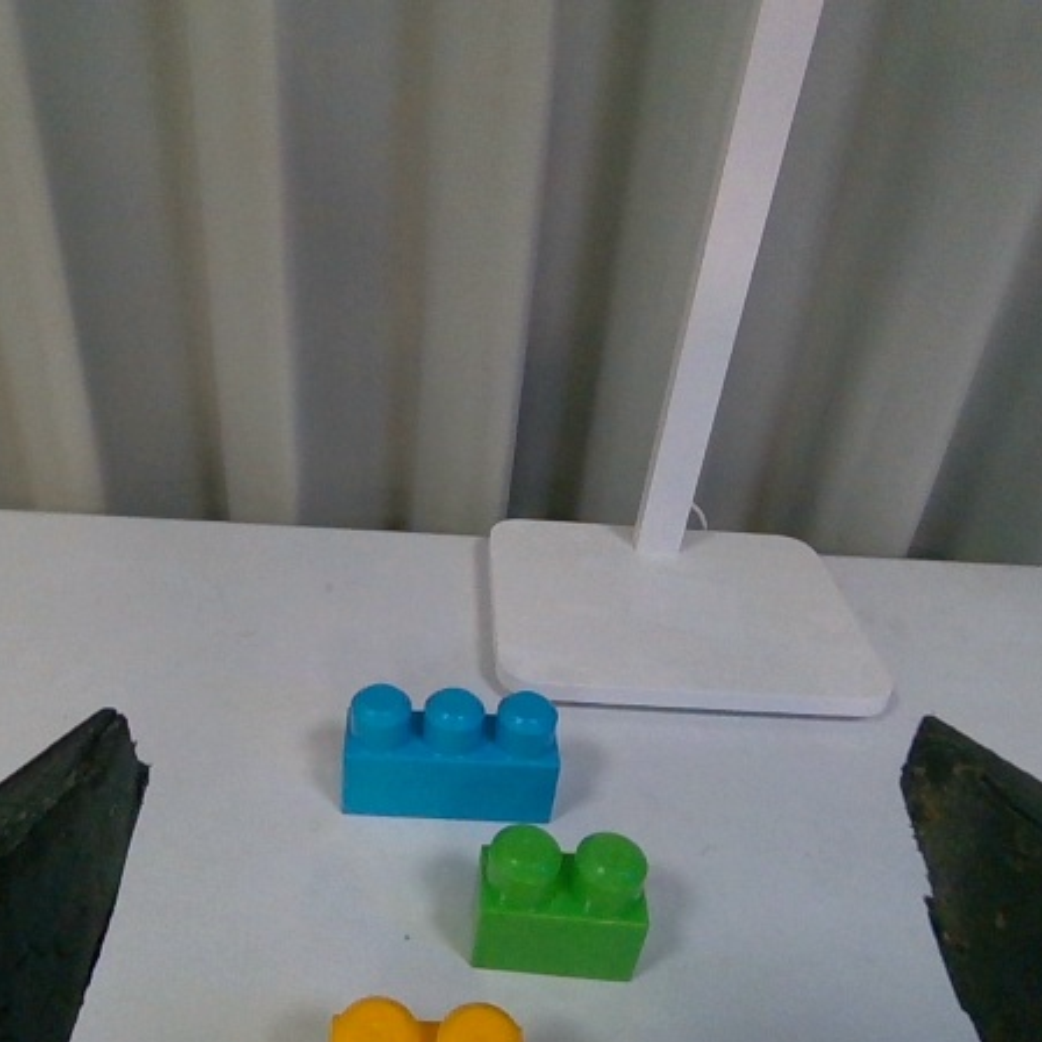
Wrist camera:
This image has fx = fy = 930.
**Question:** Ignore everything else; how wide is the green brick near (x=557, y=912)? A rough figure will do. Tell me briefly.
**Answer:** roughly 63 millimetres

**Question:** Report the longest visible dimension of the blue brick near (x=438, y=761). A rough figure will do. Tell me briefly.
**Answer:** Around 94 millimetres long.

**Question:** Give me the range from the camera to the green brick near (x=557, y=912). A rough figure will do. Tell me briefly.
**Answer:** Somewhere near 345 millimetres.

